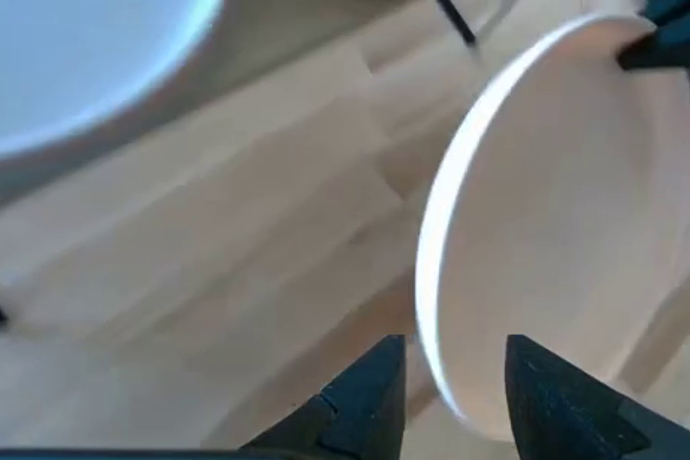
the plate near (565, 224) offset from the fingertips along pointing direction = 0.122 meters
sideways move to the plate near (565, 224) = 0.058 meters to the right
